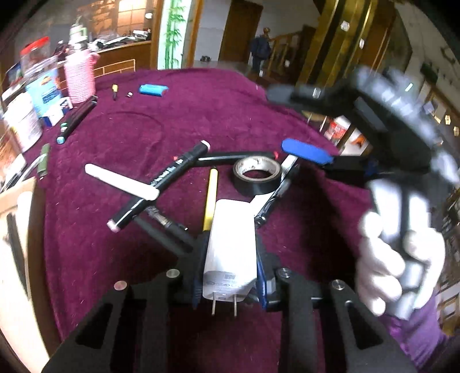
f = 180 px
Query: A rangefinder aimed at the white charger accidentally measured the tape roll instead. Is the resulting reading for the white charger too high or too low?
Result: too high
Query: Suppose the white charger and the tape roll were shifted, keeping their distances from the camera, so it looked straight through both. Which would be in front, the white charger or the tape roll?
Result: the white charger
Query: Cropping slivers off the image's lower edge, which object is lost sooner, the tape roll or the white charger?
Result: the white charger
